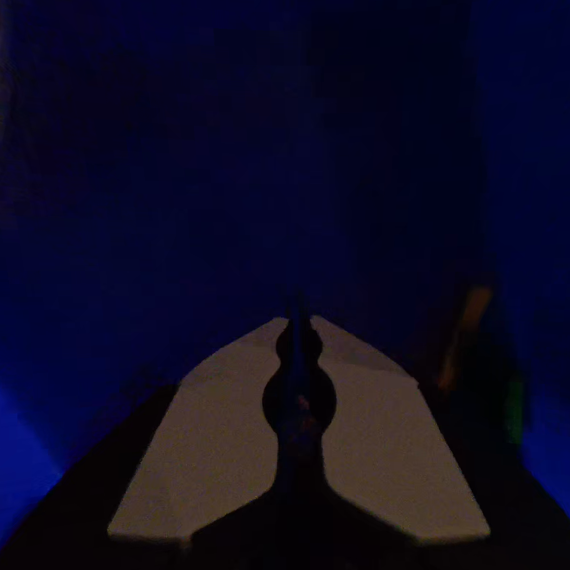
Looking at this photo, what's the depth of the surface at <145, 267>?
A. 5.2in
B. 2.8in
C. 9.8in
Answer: A.
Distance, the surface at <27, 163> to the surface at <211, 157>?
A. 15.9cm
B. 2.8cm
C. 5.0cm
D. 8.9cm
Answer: C.
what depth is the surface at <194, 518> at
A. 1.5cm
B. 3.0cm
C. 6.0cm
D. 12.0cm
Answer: C.
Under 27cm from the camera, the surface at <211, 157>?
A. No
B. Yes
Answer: B.
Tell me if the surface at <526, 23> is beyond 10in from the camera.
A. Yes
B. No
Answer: B.
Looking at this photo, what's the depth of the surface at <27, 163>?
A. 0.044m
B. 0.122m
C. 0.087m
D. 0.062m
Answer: B.
